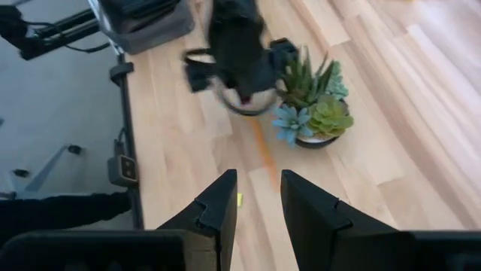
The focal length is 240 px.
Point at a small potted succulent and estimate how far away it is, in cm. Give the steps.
Pixel: (314, 120)
Opposite edges: (279, 93), (347, 109)
Size in pixels = √((347 - 279)² + (109 - 93)²) = 70 px
Real size ≈ 10.0 cm
Depth = focal length × real size / size in pixels = 240 × 10.0 / 70 = 34.3 cm
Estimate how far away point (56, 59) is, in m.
1.90
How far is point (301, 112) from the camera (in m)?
0.34
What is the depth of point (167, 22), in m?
0.53
